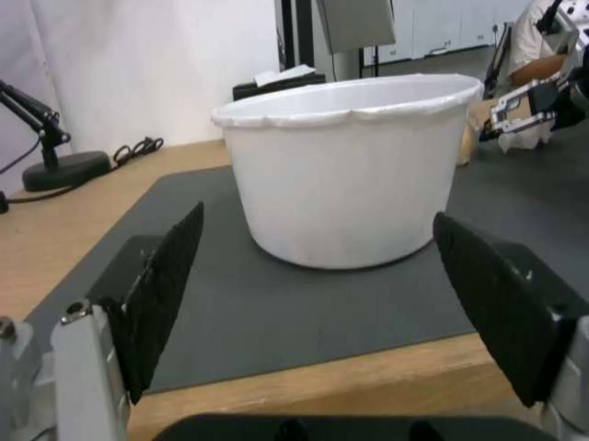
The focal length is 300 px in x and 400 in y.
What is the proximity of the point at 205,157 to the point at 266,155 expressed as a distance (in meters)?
0.43

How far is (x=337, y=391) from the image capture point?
162 millimetres

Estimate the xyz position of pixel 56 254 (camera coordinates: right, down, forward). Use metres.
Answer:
(-0.253, 0.026, 0.314)

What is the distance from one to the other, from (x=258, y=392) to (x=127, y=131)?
707 millimetres

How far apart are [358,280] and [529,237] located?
0.15 meters

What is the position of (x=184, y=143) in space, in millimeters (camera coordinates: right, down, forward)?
(-271, -145, 735)

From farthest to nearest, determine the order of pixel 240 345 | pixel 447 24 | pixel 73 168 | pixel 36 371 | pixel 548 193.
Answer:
pixel 447 24
pixel 73 168
pixel 548 193
pixel 240 345
pixel 36 371

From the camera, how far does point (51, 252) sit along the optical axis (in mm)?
318

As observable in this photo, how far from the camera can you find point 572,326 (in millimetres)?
69

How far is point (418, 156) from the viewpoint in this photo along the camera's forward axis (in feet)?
0.65

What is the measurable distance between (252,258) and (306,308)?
3.03 inches

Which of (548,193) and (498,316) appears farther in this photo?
(548,193)

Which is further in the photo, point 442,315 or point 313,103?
point 313,103

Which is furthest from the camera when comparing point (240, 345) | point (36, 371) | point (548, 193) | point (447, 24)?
point (447, 24)

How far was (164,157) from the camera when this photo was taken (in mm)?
633

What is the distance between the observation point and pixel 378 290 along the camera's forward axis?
0.21 meters

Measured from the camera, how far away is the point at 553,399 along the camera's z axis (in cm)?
7.4

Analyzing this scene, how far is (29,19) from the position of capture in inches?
24.01

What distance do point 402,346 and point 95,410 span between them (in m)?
0.16

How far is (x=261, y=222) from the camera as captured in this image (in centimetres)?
24.1

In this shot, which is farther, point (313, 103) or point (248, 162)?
point (313, 103)

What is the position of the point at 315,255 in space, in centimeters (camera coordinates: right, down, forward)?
(1.6, 1.9, 22.5)

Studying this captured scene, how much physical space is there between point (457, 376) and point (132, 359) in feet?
0.54
